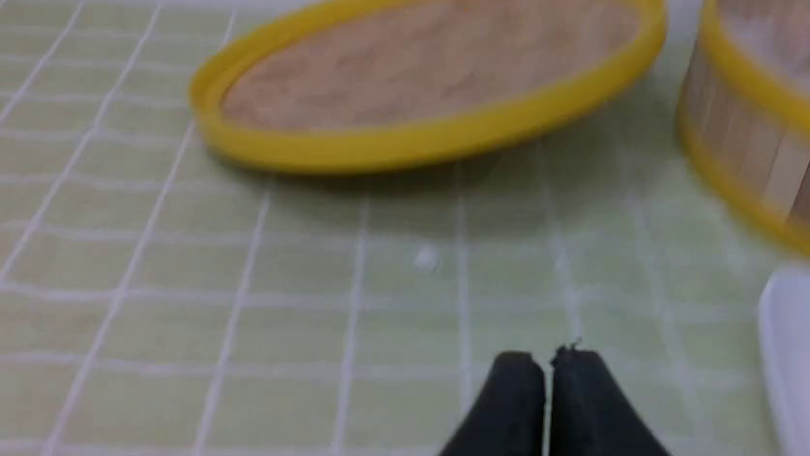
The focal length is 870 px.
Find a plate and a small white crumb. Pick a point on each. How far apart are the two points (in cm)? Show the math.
Plate: at (386, 146), depth ≈ 35.7 cm
Small white crumb: at (430, 258), depth ≈ 39.4 cm
Gap in the image plane ≈ 5.0 cm
Depth gap = 39.4 − 35.7 = 3.7 cm
Total distance = √(gap in the image plane² + depth gap²) = √(5.0² + 3.7²) = 6.2 cm
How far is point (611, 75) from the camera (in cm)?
39.4
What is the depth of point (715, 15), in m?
0.466
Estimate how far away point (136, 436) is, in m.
0.294
